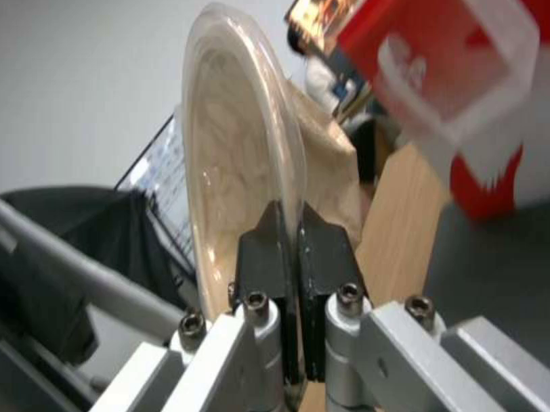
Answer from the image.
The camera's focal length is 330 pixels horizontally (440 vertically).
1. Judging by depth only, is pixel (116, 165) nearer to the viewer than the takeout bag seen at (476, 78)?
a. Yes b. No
b. No
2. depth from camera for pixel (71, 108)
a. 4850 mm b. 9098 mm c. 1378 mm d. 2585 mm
d. 2585 mm
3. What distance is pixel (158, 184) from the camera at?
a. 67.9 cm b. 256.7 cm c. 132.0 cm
b. 256.7 cm
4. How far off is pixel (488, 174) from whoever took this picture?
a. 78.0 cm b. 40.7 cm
b. 40.7 cm
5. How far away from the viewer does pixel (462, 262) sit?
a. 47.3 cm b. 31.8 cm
a. 47.3 cm
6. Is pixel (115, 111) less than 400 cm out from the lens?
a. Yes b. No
a. Yes
